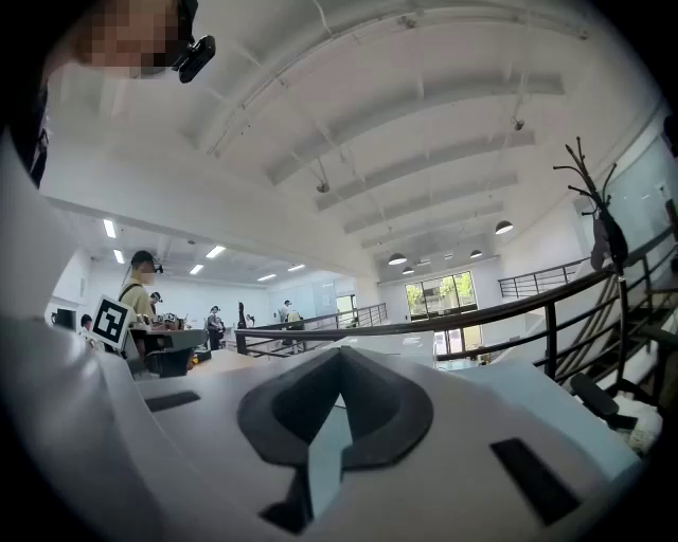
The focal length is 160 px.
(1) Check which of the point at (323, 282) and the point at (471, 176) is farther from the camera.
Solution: the point at (323, 282)
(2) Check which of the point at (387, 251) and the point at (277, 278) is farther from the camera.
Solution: the point at (387, 251)
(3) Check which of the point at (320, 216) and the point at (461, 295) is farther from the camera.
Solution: the point at (461, 295)
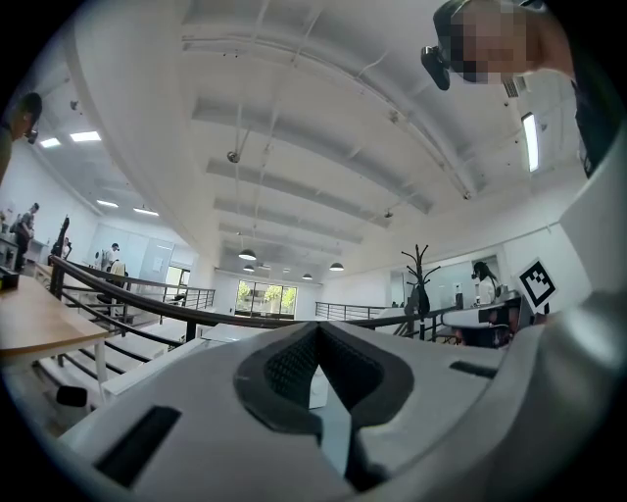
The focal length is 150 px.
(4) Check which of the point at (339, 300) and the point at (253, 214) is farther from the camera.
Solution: the point at (339, 300)
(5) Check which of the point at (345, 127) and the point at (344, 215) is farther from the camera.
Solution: the point at (344, 215)
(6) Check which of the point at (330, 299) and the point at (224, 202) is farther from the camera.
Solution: the point at (330, 299)
